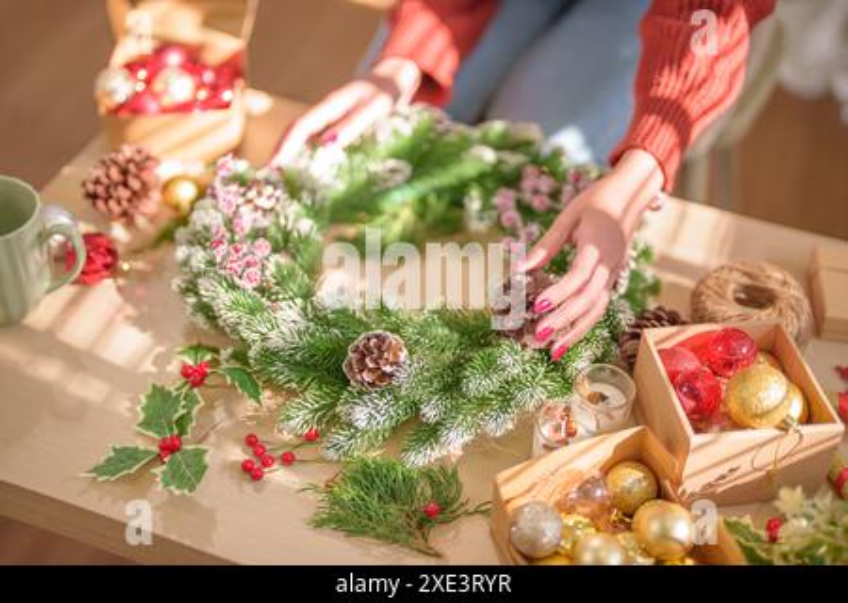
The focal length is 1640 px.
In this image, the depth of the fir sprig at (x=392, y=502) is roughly 1.22 meters.
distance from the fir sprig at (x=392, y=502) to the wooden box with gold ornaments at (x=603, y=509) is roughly 0.16 meters
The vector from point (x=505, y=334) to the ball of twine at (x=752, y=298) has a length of 0.22 meters.
